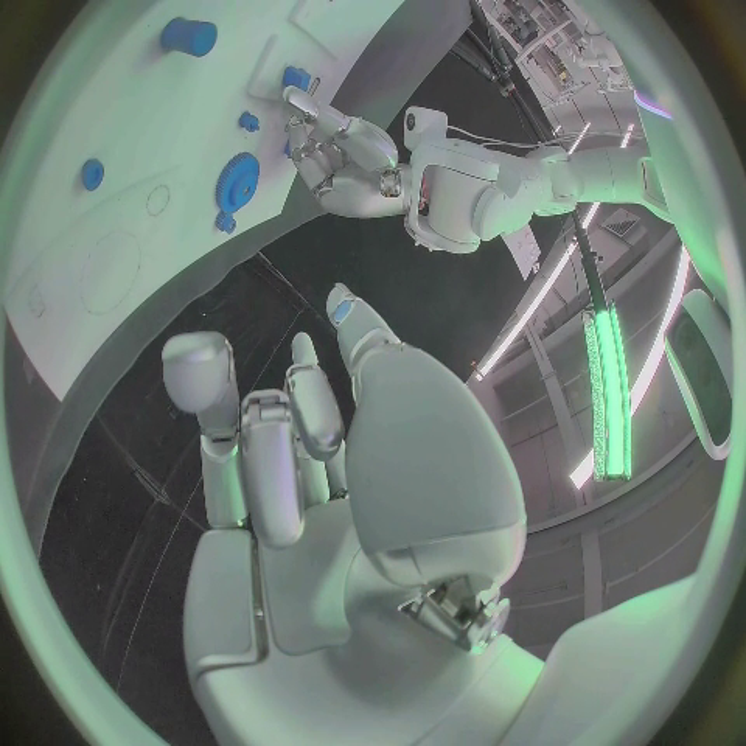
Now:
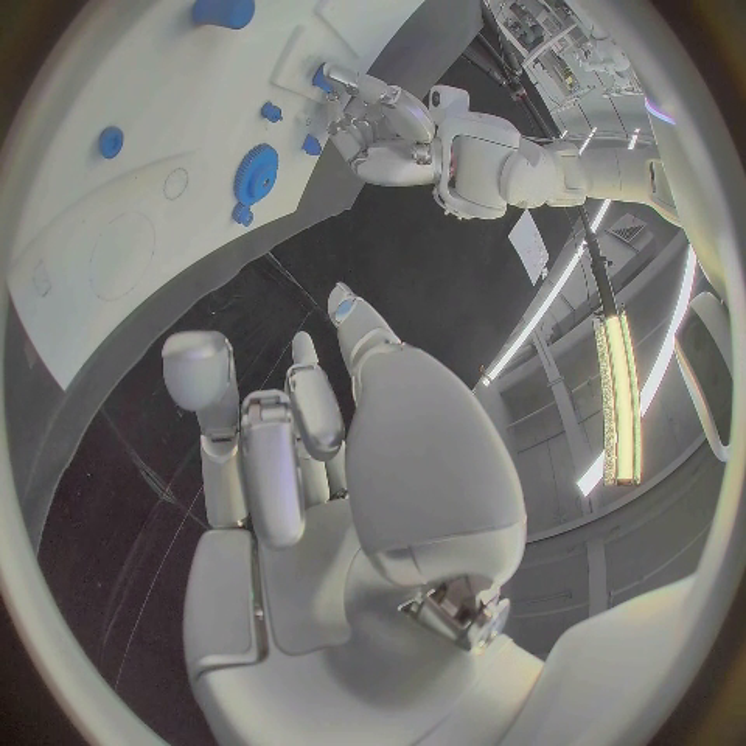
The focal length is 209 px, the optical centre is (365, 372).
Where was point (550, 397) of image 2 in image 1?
[543, 390]
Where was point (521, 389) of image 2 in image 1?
[514, 383]
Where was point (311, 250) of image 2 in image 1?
[301, 249]
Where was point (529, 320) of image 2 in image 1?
[521, 315]
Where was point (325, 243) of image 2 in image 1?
[315, 241]
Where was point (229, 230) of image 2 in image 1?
[213, 238]
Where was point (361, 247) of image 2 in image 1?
[351, 245]
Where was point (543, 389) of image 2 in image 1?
[536, 382]
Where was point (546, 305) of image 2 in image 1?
[538, 299]
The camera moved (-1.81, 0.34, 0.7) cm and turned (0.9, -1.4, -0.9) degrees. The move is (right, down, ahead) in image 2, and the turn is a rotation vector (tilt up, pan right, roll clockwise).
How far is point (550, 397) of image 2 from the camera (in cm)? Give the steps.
Same point in image 1: (543, 390)
Lens distortion: too large to triangulate
Depth ≈ 200.0 cm
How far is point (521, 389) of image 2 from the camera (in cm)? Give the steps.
Same point in image 1: (514, 383)
Lens distortion: too large to triangulate
Depth ≈ 238.4 cm
